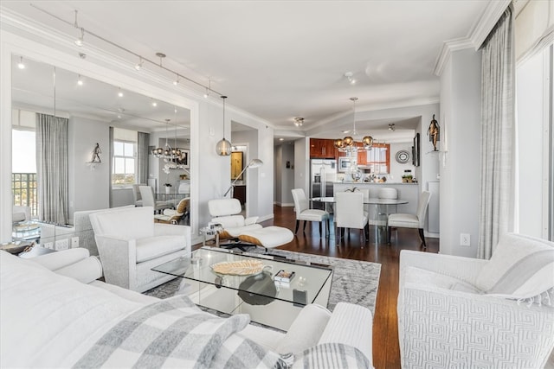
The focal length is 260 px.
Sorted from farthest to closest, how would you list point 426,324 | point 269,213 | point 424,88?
1. point 269,213
2. point 424,88
3. point 426,324

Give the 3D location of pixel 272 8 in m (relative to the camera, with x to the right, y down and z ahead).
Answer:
(-0.04, -1.53, 2.29)

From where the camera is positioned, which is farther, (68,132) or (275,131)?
(275,131)

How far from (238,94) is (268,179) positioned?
2.77 meters

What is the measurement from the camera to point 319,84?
421 centimetres

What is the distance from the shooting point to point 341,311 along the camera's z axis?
991 millimetres

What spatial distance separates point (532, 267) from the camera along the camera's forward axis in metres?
1.34

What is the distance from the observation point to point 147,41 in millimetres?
2848

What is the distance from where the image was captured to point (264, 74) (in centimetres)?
382

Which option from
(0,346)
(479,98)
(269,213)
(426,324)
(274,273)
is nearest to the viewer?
(0,346)

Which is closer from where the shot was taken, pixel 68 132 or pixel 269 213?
pixel 68 132

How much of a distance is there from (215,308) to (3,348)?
1.61 meters

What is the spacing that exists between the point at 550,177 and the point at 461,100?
3.66 ft

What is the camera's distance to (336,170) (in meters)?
9.17

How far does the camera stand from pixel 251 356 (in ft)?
1.97

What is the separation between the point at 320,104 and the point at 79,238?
182 inches

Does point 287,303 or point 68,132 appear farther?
point 68,132

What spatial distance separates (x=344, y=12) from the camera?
2.35 m

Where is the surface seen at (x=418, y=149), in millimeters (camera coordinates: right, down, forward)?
(3054, -747, 5691)

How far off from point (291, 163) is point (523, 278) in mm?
9051

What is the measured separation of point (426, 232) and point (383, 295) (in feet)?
10.1

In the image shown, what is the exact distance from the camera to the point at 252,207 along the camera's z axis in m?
6.66

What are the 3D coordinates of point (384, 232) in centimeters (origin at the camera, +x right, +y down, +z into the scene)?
(217, 96, 530)
